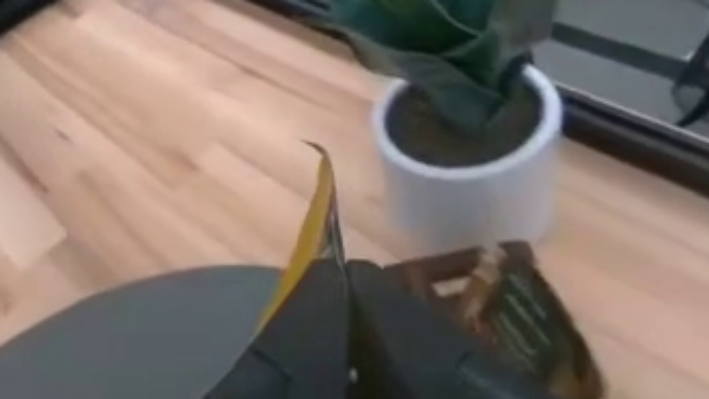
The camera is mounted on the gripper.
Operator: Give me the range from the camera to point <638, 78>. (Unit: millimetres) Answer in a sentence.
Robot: From where the picture was taken, point <638, 78> is about 1649mm away.
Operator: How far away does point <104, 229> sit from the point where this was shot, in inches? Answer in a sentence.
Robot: From the lens, point <104, 229> is about 18.0in away.
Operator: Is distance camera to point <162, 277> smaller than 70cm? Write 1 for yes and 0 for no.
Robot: 1
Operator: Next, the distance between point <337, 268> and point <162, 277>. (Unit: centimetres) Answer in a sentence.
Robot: The direct distance between point <337, 268> and point <162, 277> works out to 33.9cm.
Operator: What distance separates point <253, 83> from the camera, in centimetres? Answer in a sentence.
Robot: From the lens, point <253, 83> is about 53.6cm away.
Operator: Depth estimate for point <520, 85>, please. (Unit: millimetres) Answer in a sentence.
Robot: Point <520, 85> sits 369mm from the camera.
